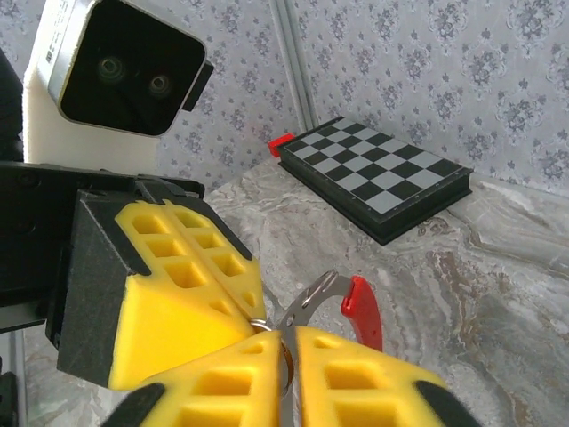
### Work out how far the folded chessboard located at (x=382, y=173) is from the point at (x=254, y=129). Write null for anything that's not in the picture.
375mm

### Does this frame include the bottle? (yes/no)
no

